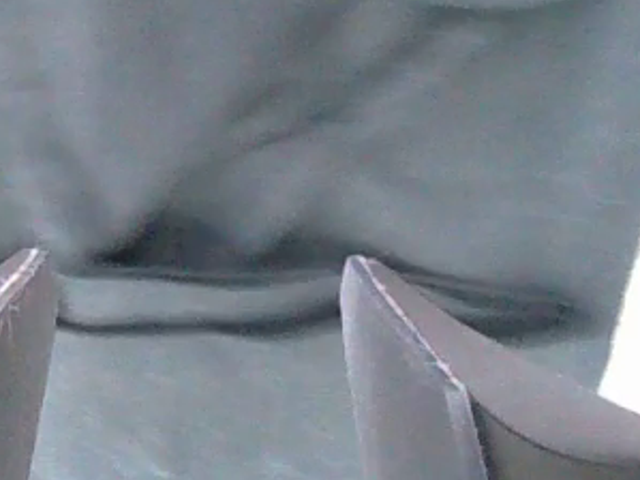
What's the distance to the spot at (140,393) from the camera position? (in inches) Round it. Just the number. 10
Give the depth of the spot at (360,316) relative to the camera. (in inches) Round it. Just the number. 5
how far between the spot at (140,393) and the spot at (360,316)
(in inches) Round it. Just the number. 5
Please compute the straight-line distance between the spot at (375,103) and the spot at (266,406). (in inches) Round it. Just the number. 4
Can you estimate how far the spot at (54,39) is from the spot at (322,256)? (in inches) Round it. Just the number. 4
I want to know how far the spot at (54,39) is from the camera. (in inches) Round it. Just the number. 8
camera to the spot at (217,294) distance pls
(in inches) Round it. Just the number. 9
